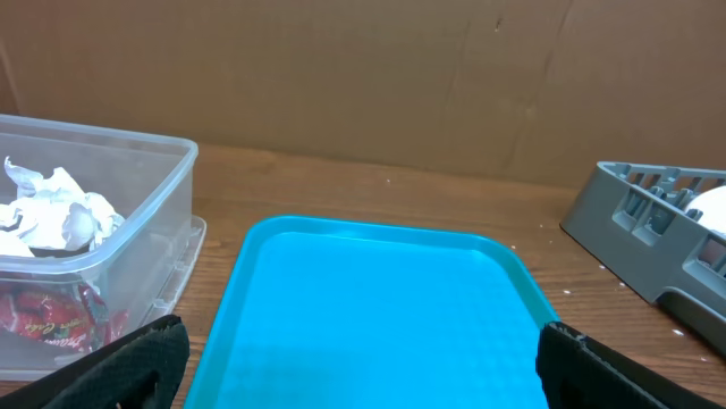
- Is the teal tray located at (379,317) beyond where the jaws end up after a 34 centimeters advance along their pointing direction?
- No
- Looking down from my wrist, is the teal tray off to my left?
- No
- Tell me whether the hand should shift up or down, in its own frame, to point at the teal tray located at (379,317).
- Down
